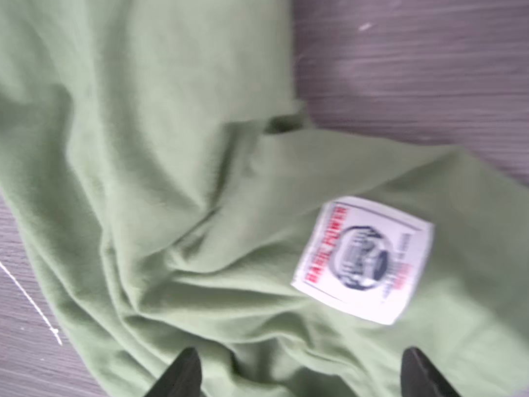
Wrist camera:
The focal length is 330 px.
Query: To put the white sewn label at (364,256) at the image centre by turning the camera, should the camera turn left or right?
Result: right
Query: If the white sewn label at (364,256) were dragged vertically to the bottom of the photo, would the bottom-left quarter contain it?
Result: no
